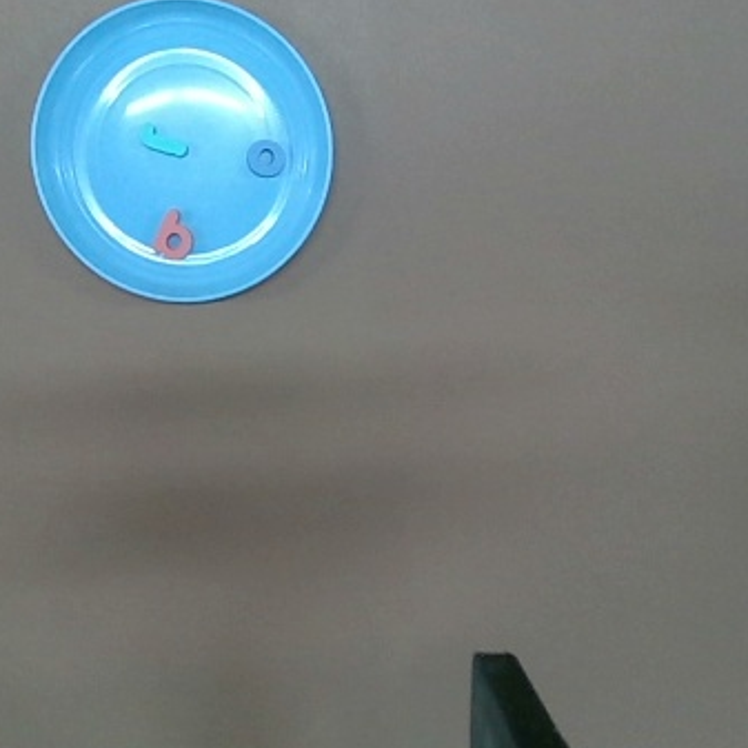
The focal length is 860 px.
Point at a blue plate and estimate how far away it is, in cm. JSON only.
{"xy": [183, 127], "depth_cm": 57.8}
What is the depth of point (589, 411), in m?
0.636
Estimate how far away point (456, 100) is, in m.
0.588
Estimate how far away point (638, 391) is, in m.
0.634
